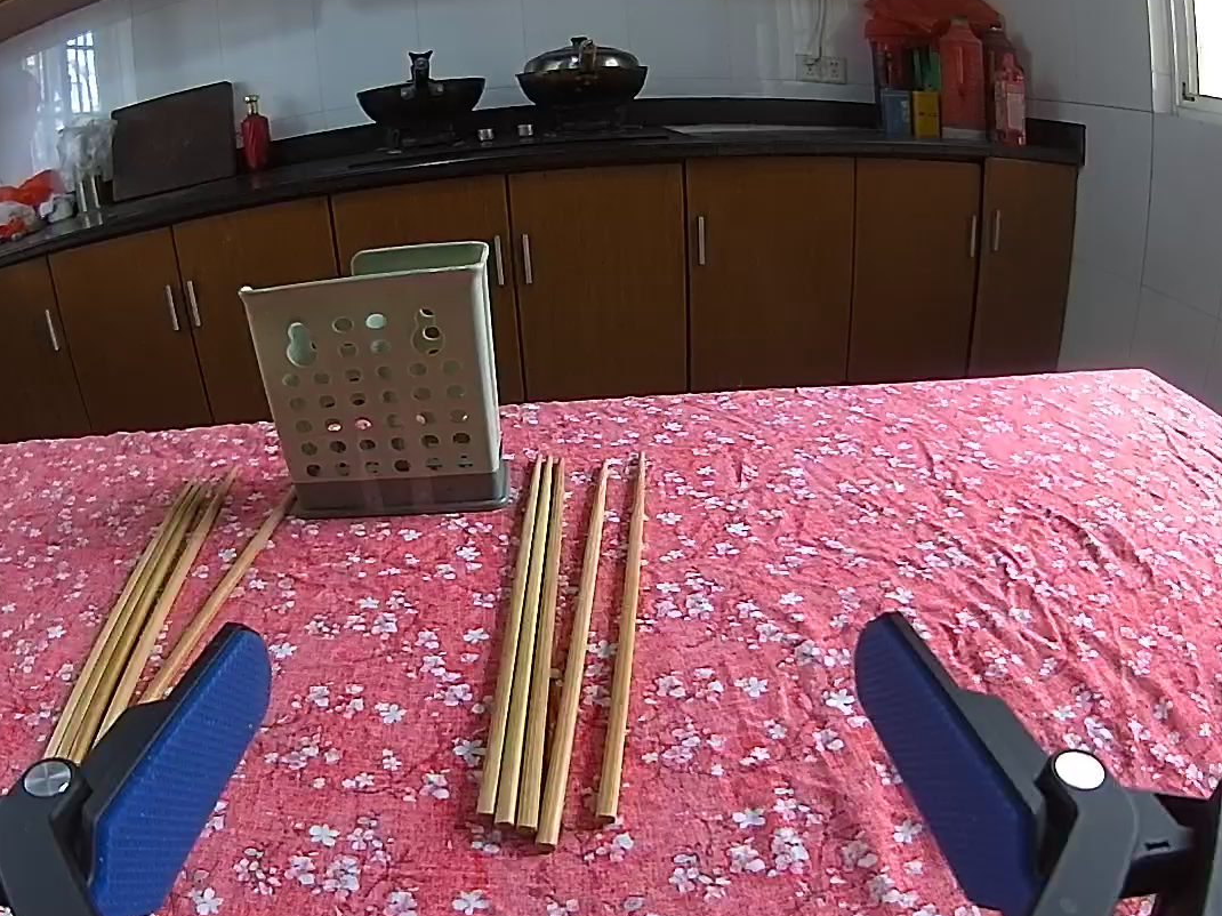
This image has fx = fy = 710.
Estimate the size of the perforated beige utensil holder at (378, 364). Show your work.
Actual size ≈ 15.3 cm
Edges: (363, 253), (384, 512)
Apparent size = √((384 − 363)² + (512 − 253)²) = 260 px
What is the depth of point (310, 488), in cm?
39.7
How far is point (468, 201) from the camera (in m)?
1.402
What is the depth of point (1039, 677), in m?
0.238
